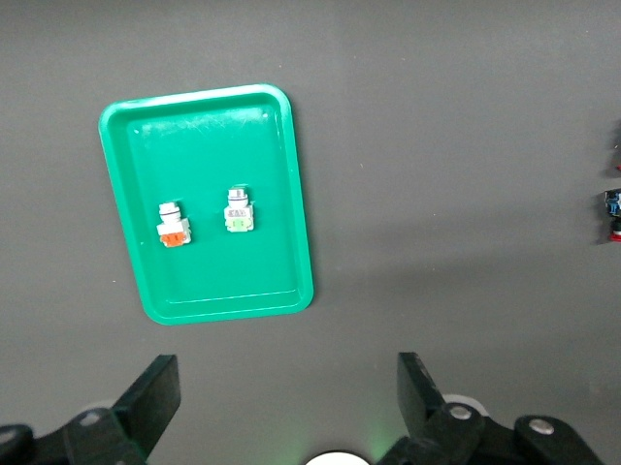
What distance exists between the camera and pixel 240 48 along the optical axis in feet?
1.66

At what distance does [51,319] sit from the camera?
2.017 feet

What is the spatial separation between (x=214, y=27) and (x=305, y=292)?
0.39 metres

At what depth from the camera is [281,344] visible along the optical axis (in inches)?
24.41

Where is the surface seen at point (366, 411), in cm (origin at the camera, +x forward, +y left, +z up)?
(65.1, -9.2, -30.4)

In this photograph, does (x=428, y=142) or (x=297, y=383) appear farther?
(x=297, y=383)

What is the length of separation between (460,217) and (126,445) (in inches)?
21.56

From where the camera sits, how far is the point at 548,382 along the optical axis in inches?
24.88

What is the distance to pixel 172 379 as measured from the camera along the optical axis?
0.15 metres

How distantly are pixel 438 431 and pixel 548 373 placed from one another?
2.189 ft

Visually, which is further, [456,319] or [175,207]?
[456,319]

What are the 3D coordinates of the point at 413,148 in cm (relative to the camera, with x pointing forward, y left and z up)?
(53.7, -14.4, 12.6)

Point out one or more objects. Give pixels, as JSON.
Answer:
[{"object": "red-capped switch", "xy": [612, 202]}]

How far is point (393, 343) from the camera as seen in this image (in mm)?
616

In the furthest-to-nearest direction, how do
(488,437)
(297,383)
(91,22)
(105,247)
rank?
(297,383), (105,247), (91,22), (488,437)

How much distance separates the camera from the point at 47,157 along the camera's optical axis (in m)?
0.55

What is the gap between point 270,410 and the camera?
0.65m

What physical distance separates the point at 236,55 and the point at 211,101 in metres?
0.07
